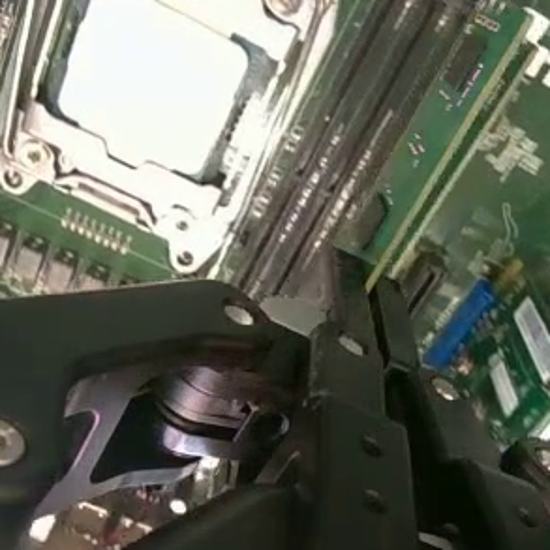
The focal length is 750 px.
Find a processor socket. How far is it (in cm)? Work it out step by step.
Pixel: (171, 47)
Edges: (14, 46), (291, 115)
Span in the image = sqrt((291 - 14)**2 + (115 - 46)**2) = 285 px
Physical span ~ 7.7 cm
Distance from the camera = focal length * physical span / span in the image = 750 * 7.7 / 285 = 20.3 cm
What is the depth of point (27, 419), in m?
0.078
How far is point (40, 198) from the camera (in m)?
0.223
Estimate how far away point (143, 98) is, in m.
0.200
